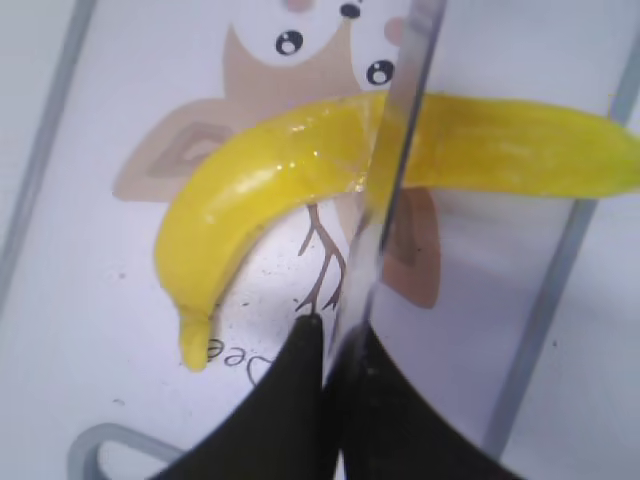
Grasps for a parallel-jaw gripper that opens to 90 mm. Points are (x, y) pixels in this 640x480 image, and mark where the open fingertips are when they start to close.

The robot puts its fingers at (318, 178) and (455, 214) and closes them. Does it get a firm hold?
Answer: Yes

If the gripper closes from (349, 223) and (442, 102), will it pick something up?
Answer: No

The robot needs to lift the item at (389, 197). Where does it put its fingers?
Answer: [[350, 150], [440, 175]]

